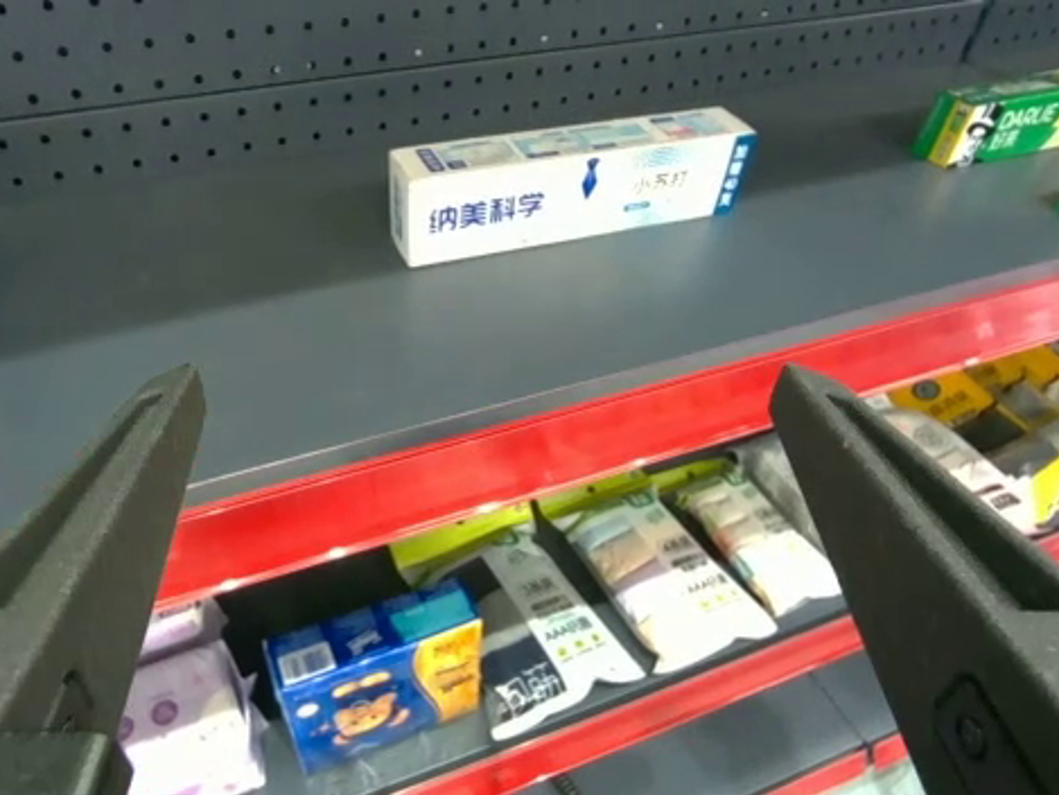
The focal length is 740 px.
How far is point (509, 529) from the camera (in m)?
0.772
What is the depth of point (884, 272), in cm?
43.1
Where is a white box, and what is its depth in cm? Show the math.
Location: (574, 186)
Edge pixels: (564, 128), (581, 237)
Apparent span = √((581 - 564)² + (237 - 128)²) = 110 px
Actual span ≈ 6.5 cm
Distance from the camera = focal length · actual span / apparent span = 740 · 6.5 / 110 = 43.7 cm
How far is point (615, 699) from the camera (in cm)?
67.5
